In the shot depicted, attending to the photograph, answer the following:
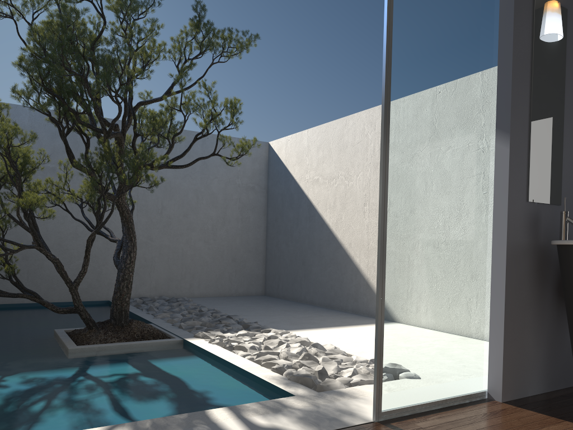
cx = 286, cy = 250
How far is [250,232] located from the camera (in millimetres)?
8760

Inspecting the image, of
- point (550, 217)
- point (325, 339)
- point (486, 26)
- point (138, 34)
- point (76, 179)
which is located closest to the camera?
point (486, 26)

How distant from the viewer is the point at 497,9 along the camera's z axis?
119 inches

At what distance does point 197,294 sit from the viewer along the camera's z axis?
27.1 feet

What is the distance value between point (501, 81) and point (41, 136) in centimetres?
625

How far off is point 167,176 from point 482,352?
610 cm

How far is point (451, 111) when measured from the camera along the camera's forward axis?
9.32ft

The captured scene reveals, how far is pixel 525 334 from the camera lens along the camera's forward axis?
3.06 meters

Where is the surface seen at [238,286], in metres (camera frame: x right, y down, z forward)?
(-0.84, 0.63, 8.66)

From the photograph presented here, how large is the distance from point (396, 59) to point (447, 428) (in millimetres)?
1923

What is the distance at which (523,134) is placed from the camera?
9.86 feet

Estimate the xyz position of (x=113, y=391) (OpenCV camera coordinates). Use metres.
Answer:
(-1.10, 0.89, 3.15)

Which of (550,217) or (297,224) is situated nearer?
(550,217)

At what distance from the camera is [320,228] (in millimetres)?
7478

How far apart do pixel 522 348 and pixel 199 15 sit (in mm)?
3827

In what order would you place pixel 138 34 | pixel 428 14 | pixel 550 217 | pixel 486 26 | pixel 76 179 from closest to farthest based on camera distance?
pixel 428 14 < pixel 486 26 < pixel 550 217 < pixel 138 34 < pixel 76 179

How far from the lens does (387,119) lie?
2571mm

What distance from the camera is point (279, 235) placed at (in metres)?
8.52

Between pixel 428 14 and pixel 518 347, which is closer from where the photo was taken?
pixel 428 14

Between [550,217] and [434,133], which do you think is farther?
[550,217]

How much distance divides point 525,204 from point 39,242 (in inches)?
145

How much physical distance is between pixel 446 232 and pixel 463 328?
593 millimetres

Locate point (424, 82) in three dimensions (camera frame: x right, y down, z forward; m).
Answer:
(0.76, -0.93, 2.72)
